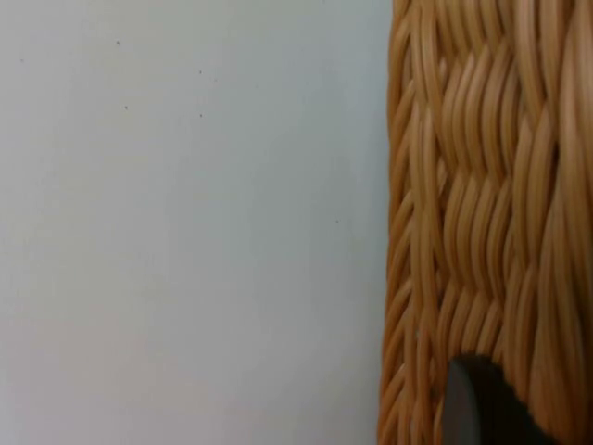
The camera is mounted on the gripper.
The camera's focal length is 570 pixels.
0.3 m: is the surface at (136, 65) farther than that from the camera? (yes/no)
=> No
